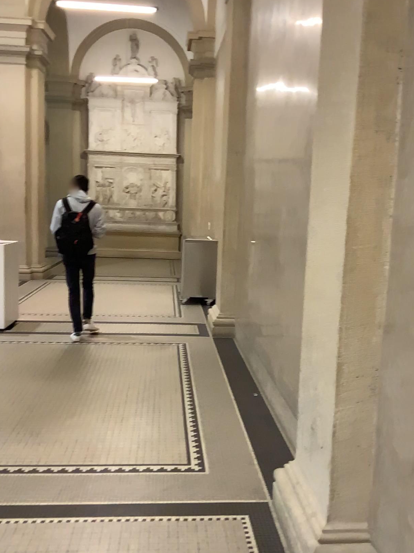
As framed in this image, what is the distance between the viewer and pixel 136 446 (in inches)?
135

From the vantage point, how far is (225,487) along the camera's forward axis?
296 centimetres

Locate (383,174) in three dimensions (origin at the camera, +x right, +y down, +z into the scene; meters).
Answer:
(0.66, -0.38, 2.02)

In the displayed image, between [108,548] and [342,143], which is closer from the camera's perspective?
[342,143]

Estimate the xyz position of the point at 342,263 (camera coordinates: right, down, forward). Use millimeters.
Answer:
(524, -51, 2085)

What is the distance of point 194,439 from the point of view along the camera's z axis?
357 cm

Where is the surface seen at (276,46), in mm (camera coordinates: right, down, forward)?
(514, -1698, 3988)

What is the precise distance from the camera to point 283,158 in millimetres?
3824

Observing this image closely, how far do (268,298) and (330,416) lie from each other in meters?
2.30

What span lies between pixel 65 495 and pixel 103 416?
1073 mm

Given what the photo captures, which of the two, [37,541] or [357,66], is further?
[37,541]

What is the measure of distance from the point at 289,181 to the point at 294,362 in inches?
47.8

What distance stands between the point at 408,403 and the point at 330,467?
0.50m

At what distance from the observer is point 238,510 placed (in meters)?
2.73

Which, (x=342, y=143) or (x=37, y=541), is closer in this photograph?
(x=342, y=143)

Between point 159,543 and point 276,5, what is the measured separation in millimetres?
3636

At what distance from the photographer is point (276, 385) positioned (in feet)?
13.4

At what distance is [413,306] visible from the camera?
1824 mm

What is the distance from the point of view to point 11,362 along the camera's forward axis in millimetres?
4918

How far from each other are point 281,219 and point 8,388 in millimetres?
2505

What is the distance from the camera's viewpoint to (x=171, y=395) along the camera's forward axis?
4.35 metres
